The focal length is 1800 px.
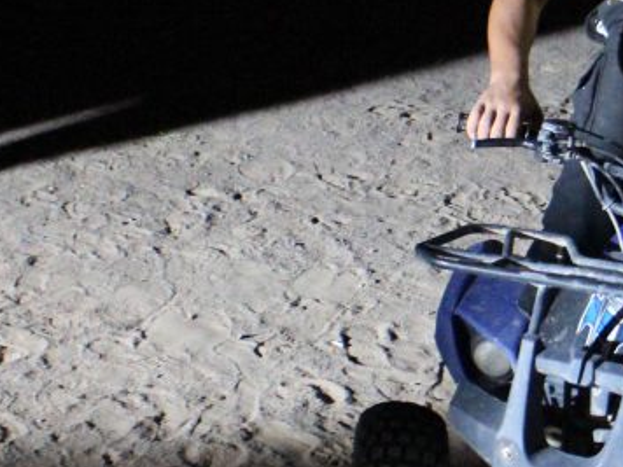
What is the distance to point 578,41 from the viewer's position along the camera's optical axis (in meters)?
6.25

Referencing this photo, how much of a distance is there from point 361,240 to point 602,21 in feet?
4.92

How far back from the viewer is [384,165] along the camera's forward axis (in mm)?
5206

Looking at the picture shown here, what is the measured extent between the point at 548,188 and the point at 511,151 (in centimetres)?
32

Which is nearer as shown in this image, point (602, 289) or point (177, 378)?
point (602, 289)

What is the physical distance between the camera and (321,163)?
5.24 meters

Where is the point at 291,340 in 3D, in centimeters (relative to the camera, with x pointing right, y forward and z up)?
(-5, 423, -25)

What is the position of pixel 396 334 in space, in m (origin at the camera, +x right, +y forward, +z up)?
(0.20, 4.22, -0.24)

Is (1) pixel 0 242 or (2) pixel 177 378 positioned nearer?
(2) pixel 177 378

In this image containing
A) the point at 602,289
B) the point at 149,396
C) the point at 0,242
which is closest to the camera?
the point at 602,289

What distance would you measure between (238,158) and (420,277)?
3.26ft

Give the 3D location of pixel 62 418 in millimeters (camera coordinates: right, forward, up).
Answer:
(-530, 3962, -397)

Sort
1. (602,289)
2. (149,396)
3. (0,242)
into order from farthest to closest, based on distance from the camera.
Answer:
(0,242)
(149,396)
(602,289)

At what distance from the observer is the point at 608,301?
2.79m

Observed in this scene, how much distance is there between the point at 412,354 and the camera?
4.13 metres

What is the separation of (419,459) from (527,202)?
2.07 metres

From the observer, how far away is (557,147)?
280 cm

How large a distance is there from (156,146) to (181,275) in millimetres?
920

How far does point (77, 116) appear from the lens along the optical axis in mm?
5706

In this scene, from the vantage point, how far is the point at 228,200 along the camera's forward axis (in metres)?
5.04

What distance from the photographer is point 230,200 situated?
504 cm

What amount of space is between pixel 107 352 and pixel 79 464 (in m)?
0.50
